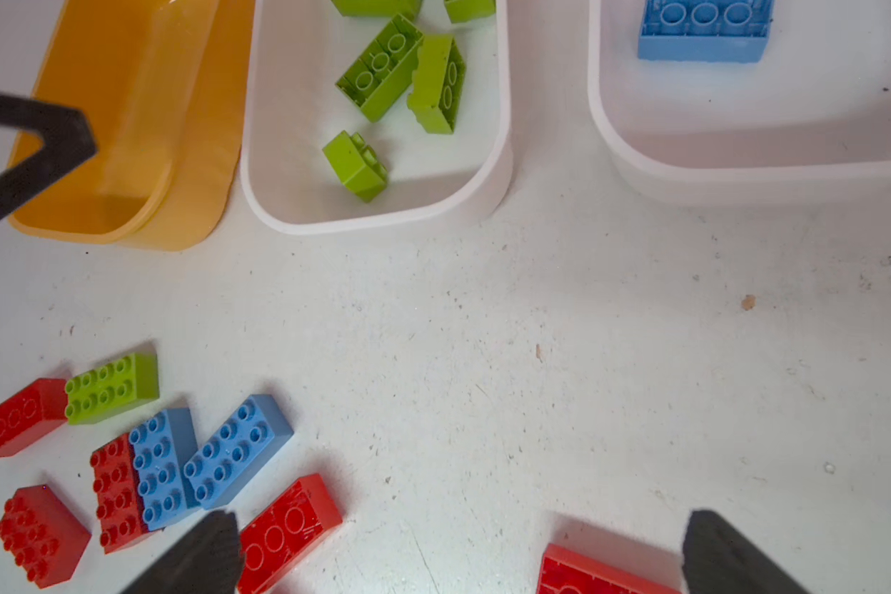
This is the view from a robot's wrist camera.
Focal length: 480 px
Splitting the photo down the middle, which half would be wrong to throw away if the green brick near column 118, row 385 is needed, right or left? Left.
Should a planner that only sees the left half of the picture be able to grasp the green brick near column 118, row 385? Yes.
